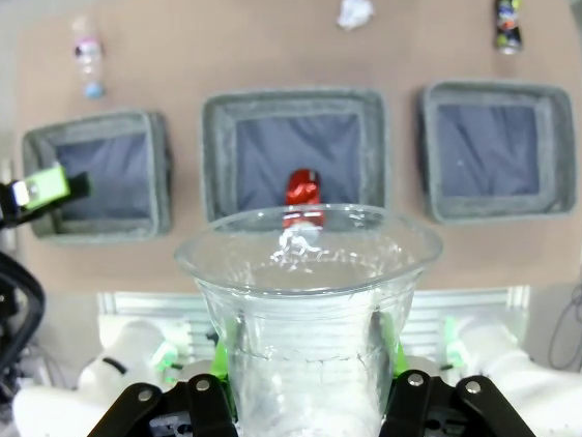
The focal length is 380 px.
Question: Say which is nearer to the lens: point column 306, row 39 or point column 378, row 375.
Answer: point column 378, row 375

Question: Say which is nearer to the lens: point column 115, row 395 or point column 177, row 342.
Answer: point column 115, row 395

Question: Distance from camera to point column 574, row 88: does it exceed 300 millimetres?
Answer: yep

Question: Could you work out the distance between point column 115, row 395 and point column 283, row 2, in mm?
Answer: 768 millimetres

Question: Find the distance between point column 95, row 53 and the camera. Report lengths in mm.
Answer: 603 millimetres

